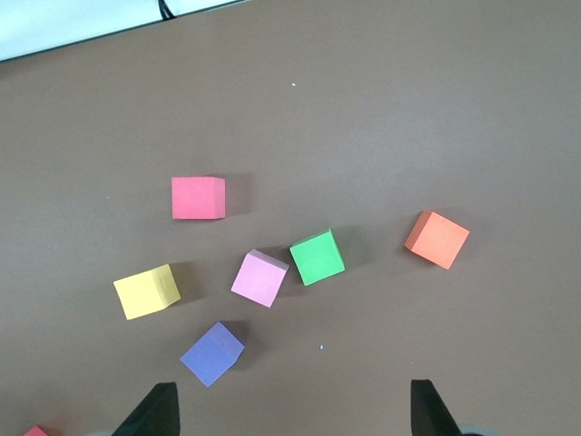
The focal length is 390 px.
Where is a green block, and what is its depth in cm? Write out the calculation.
Position in the image: (316, 256)
Endpoints: (297, 266), (338, 249)
Span in the image = sqrt((338 - 297)^2 + (266 - 249)^2) = 44 px
Real span ≈ 6.2 cm
Distance from the camera = focal length * real span / span in the image = 390 * 6.2 / 44 = 55.0 cm
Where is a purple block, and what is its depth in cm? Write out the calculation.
Position in the image: (218, 350)
Endpoints: (194, 374), (232, 336)
Span in the image = sqrt((232 - 194)^2 + (374 - 336)^2) = 54 px
Real span ≈ 7.7 cm
Distance from the camera = focal length * real span / span in the image = 390 * 7.7 / 54 = 55.6 cm
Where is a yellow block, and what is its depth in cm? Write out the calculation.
Position in the image: (146, 293)
Endpoints: (120, 301), (174, 283)
Span in the image = sqrt((174 - 120)^2 + (301 - 283)^2) = 57 px
Real span ≈ 8.0 cm
Distance from the camera = focal length * real span / span in the image = 390 * 8.0 / 57 = 54.7 cm
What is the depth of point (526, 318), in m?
0.611
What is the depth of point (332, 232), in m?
0.607
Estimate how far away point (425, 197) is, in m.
0.596
